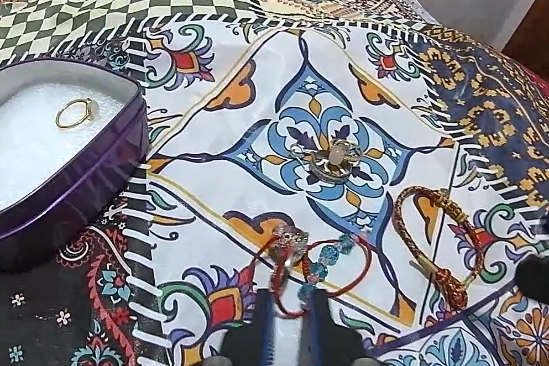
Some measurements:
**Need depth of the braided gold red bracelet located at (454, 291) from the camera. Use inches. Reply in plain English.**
Roughly 5.8 in.

